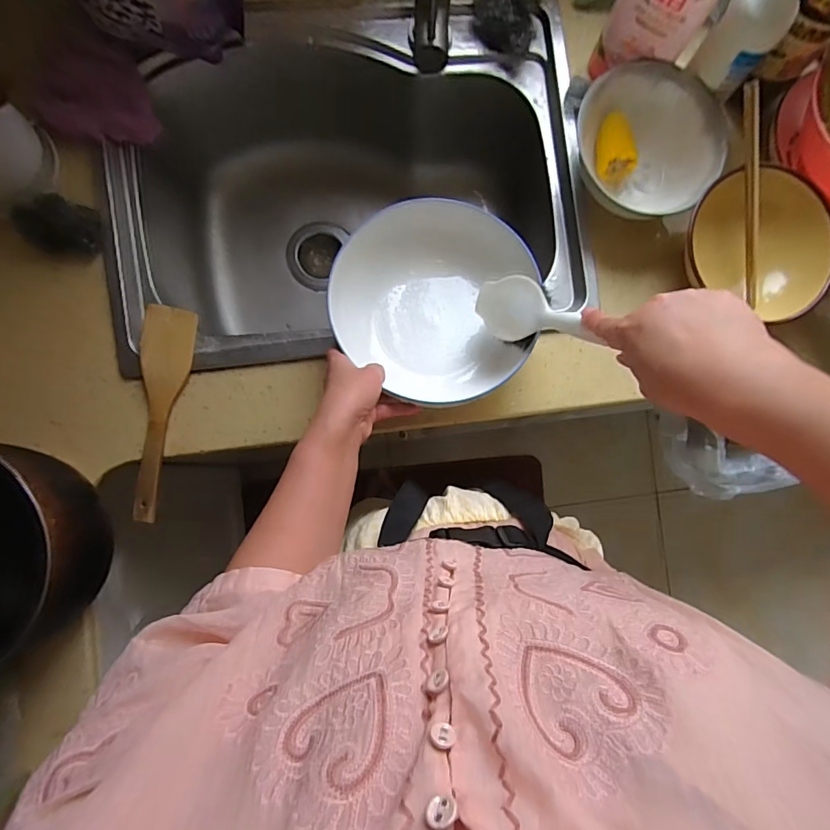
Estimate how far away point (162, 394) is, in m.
0.524
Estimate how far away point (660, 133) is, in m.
0.517
